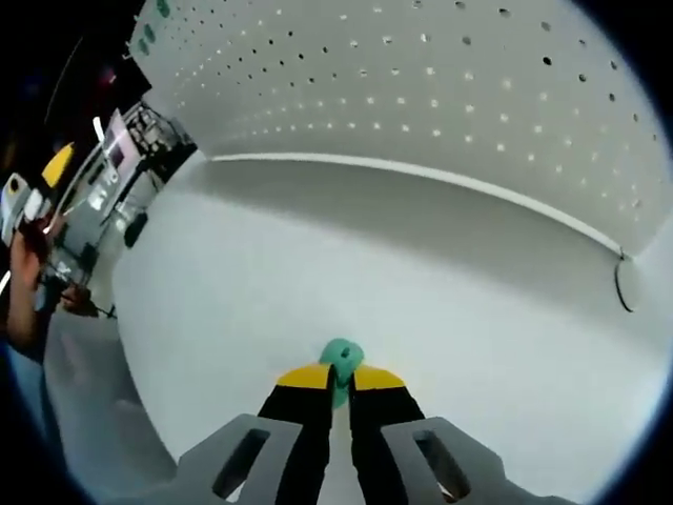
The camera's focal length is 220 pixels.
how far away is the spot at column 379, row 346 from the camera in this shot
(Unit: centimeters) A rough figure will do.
roughly 13 centimeters
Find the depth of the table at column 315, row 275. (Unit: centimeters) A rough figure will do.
roughly 17 centimeters
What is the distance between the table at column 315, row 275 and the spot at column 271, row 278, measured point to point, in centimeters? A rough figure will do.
roughly 4 centimeters
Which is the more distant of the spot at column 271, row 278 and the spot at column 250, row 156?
the spot at column 250, row 156
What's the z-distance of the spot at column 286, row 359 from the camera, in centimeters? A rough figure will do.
roughly 14 centimeters
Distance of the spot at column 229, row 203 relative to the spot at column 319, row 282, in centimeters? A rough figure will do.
roughly 19 centimeters
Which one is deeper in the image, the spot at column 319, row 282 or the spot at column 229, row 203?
the spot at column 229, row 203
